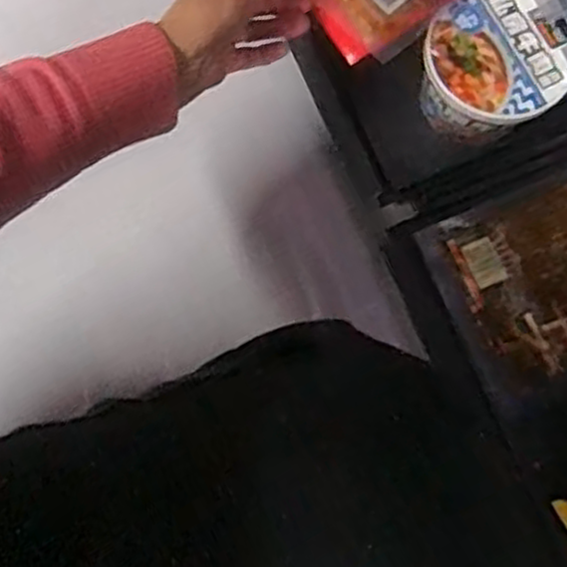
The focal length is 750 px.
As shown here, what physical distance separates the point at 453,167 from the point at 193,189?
239 millimetres

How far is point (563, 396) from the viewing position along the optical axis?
0.632m

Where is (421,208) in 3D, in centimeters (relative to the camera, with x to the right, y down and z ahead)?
(11.9, -6.8, 65.8)

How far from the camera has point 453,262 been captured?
0.646 metres

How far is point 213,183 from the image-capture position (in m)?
0.704

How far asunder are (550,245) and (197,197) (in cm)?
31.4

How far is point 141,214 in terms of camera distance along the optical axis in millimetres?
709

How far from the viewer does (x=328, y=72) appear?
26.41 inches

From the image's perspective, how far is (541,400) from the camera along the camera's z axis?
24.89 inches

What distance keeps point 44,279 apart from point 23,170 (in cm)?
32.1

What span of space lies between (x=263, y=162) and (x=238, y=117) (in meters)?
0.050

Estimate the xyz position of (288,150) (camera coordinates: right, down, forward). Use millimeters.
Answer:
(4, -125, 688)

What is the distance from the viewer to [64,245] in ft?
2.313

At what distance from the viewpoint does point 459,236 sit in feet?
2.127

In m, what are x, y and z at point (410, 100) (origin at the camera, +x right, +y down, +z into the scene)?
(0.114, -0.168, 0.668)

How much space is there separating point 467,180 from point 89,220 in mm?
350

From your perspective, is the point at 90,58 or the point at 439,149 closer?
the point at 90,58

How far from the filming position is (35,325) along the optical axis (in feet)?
2.291

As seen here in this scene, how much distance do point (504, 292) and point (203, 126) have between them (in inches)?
12.07
